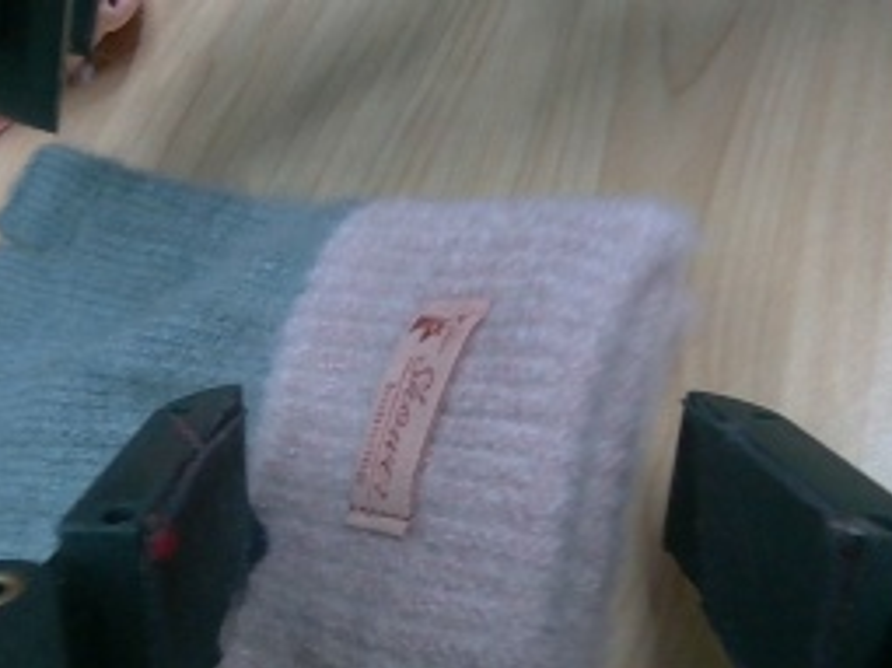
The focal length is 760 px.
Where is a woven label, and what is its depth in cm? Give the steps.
Pixel: (421, 372)
Endpoints: (368, 527), (449, 304)
Span in the image = sqrt((449 - 368)^2 + (527 - 304)^2) = 237 px
Physical span ≈ 3.9 cm
Depth = focal length * physical span / span in the image = 760 * 3.9 / 237 = 12.5 cm
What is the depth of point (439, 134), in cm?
16.7
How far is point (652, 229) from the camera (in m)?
0.123
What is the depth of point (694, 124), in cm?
14.4
